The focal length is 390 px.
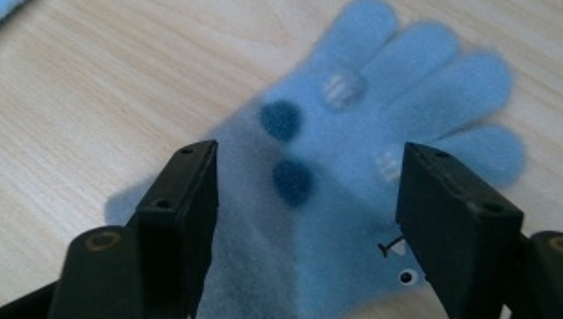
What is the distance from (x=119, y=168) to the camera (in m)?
0.136

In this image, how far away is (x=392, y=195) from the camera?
11.6 cm

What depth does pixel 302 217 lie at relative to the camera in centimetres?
11.5

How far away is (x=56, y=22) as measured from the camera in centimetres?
14.6

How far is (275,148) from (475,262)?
63mm

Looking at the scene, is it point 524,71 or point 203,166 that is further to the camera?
point 524,71

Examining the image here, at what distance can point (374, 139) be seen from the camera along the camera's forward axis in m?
0.118

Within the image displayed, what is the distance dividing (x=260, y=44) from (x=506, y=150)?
0.280ft

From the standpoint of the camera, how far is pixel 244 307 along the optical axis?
11.3 centimetres

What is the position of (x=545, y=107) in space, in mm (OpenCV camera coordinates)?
(82, -16, 123)

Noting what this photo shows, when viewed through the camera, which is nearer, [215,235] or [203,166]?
[203,166]

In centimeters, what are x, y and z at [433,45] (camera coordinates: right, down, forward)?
(4.8, -3.6, 12.4)

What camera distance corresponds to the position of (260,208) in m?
0.115

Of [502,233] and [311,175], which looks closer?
[502,233]

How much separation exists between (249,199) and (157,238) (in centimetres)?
5.0

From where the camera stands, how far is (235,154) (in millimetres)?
119
